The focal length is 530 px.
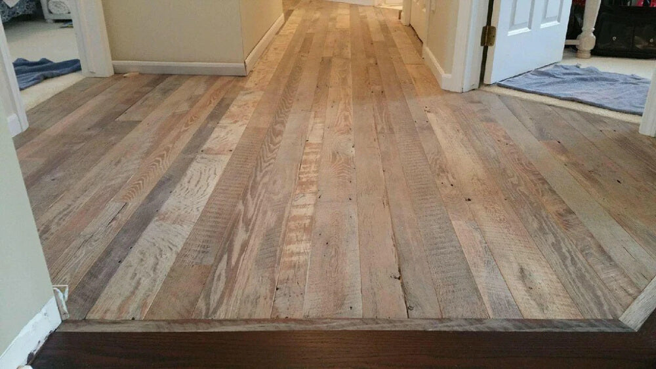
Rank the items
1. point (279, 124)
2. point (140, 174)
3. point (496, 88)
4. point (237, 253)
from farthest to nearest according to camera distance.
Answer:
1. point (496, 88)
2. point (279, 124)
3. point (140, 174)
4. point (237, 253)

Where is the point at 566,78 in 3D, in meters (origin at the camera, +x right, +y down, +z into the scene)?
(1.23, -0.55, 2.76)

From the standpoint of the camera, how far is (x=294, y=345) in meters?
1.03

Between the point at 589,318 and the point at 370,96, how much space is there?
1700 millimetres

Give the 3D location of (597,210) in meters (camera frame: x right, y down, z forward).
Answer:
(0.77, 0.07, 1.53)

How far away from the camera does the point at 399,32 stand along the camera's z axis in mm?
4309

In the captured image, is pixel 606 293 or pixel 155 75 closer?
pixel 606 293

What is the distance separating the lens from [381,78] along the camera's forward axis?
9.56ft

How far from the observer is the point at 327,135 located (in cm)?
211

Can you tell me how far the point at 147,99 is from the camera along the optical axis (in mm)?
2594

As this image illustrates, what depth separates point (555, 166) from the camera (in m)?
1.82

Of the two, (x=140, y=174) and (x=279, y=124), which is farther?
(x=279, y=124)

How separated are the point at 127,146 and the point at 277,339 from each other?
4.10ft

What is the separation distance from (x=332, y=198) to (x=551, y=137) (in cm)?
99

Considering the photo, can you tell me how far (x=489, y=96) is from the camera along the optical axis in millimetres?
2590

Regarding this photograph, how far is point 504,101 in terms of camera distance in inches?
98.7

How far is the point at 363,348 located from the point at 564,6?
261 centimetres

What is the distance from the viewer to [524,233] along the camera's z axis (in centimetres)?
142

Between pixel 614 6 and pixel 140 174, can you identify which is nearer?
pixel 140 174

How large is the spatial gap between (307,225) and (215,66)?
1.83m

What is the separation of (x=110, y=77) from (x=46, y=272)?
7.29ft

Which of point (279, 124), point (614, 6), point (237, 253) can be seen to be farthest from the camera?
point (614, 6)

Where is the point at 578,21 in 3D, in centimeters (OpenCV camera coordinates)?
(166, -108, 354)
